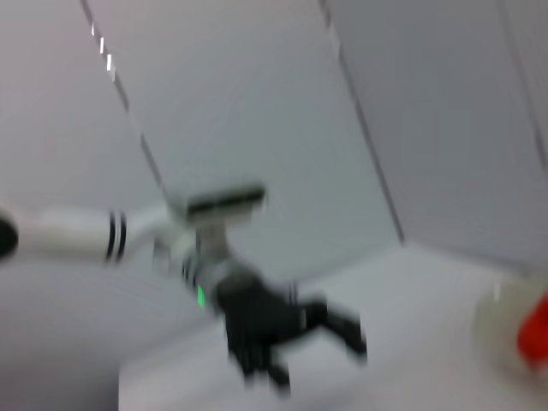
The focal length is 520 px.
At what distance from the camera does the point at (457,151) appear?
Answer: 30.6 inches
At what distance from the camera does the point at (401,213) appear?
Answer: 39.9 inches
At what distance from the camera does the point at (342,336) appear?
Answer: 19.2 inches
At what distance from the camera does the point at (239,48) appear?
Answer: 36.5 inches
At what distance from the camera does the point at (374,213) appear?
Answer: 40.7 inches
